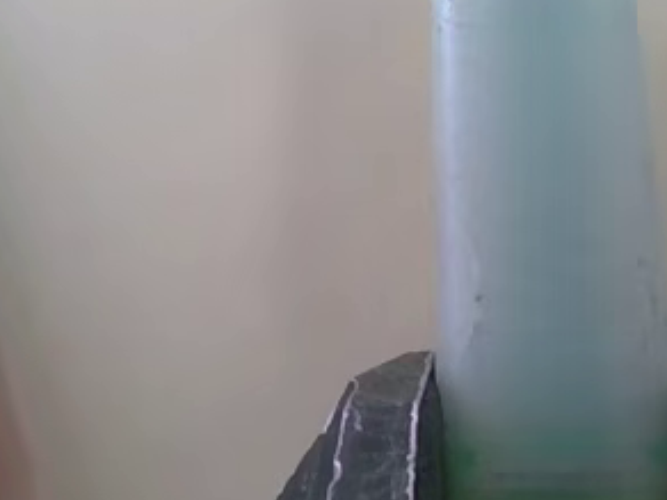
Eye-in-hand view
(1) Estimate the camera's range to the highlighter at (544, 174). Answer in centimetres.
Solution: From the lens, the highlighter at (544, 174) is about 8.5 centimetres away.
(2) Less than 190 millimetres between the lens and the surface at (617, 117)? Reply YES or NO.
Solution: YES
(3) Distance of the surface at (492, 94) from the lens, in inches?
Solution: Relative to the camera, the surface at (492, 94) sits at a depth of 3.5 inches.
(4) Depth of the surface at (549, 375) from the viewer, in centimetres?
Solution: The surface at (549, 375) appears at a camera distance of 8.1 centimetres.
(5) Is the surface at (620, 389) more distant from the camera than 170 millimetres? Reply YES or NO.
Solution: NO
